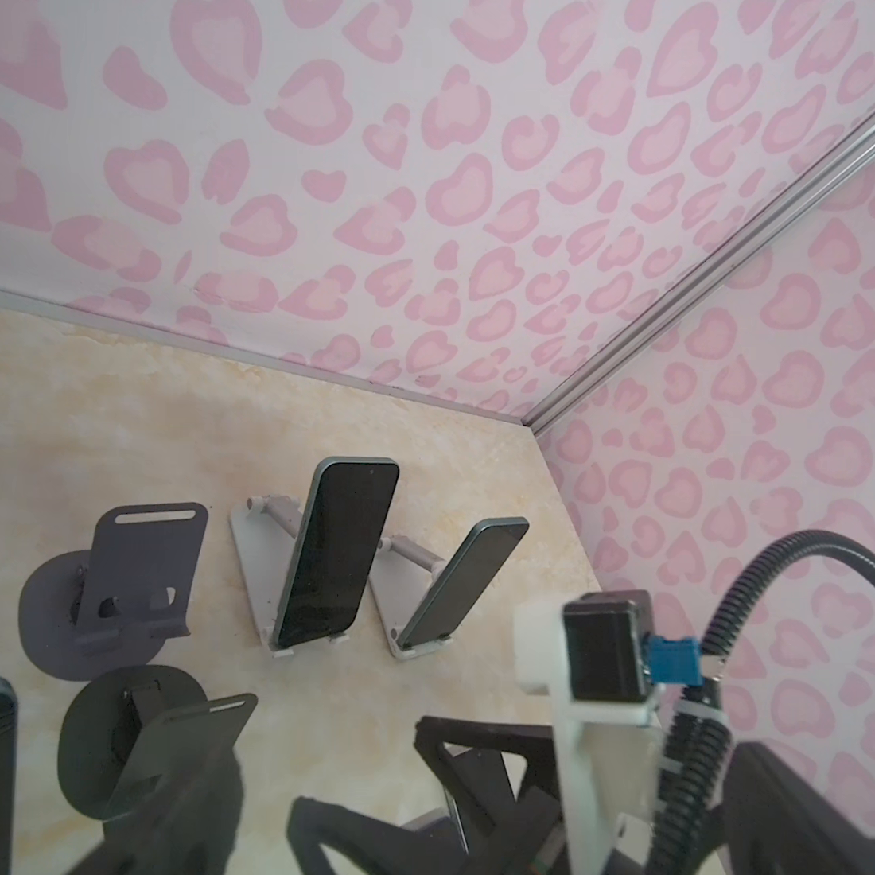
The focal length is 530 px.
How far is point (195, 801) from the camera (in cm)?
7.9
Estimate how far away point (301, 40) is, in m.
0.38
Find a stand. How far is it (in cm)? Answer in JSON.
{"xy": [106, 598], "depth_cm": 31.1}
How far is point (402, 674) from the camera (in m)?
0.49
